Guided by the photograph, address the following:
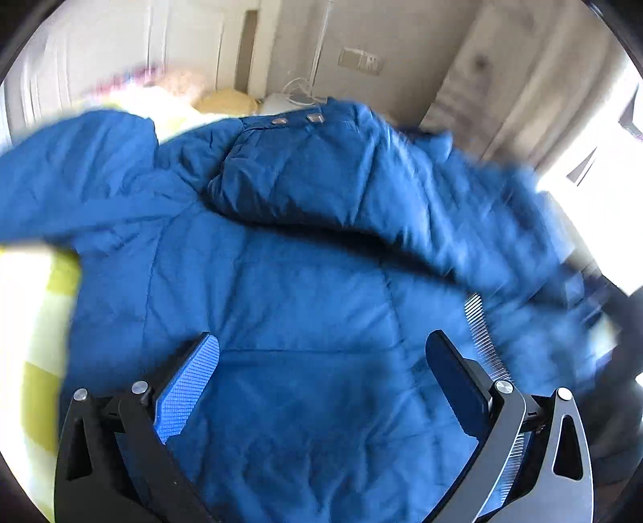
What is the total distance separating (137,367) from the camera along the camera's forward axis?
8.1 centimetres

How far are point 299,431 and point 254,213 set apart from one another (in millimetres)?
116

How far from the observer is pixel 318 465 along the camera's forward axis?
0.076 metres

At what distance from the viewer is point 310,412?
3.53 inches

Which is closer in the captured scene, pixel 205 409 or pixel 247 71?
pixel 205 409

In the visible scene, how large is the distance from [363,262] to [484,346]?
0.098m

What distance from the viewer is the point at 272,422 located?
0.275 ft

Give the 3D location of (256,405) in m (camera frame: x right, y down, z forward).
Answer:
(-0.027, 0.056, 0.087)

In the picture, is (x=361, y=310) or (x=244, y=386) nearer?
(x=244, y=386)

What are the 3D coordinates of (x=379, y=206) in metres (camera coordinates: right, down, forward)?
(0.032, -0.034, 0.135)

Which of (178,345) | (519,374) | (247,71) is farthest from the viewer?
(247,71)

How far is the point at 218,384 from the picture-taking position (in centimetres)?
8.9

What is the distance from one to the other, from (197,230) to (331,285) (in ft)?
0.280

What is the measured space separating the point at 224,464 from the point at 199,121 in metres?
0.334

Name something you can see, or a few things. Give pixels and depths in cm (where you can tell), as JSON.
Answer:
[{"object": "yellow-checked bedspread", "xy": [36, 330]}, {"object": "blue padded jacket", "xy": [302, 281], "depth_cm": 13.1}]

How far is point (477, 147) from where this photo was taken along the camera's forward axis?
0.625 metres

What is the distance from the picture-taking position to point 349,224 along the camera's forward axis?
0.433 ft

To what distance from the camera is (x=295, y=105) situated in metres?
0.712
